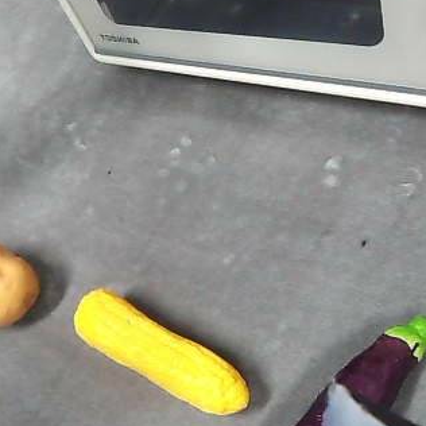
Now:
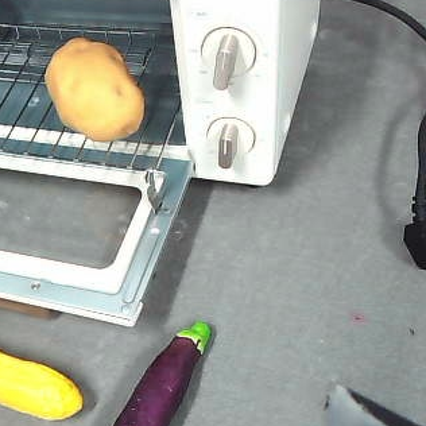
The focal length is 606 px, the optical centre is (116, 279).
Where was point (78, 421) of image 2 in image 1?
[243, 420]
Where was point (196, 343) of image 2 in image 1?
[412, 347]
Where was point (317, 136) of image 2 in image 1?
out of view
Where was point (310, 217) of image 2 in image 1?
out of view
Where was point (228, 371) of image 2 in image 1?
out of view
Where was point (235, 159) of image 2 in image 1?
out of view
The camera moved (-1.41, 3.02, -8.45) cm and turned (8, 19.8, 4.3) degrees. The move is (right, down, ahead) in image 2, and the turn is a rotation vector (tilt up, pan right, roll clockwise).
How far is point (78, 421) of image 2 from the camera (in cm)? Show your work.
Same point in image 1: (243, 420)
Lens distortion: small
Corrected for the turn = (243, 420) rotated by (-8, -19.8, -4.3) degrees = (46, 508)
Disparity in y = 508 - 421 = 87 px
Pixels from centre = 508 - 279 = 229 px
Depth = (focal length * move down - pixels from centre * move ahead) / disparity = (606 * 3.02 - 229 * (-8.45)) / 87 = (1830.12 - (-1935.05)) / 87 = 3765.17 / 87 = 43.3 cm
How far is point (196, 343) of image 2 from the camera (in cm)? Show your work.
Same point in image 1: (412, 347)
Lens distortion: small
Corrected for the turn = (412, 347) rotated by (-8, -19.8, -4.3) degrees = (193, 411)
Disparity in y = 411 - 343 = 68 px
Pixels from centre = 411 - 279 = 132 px
Depth = (focal length * move down - pixels from centre * move ahead) / disparity = (606 * 3.02 - 132 * (-8.45)) / 68 = (1830.12 - (-1115.4)) / 68 = 2945.52 / 68 = 43.3 cm
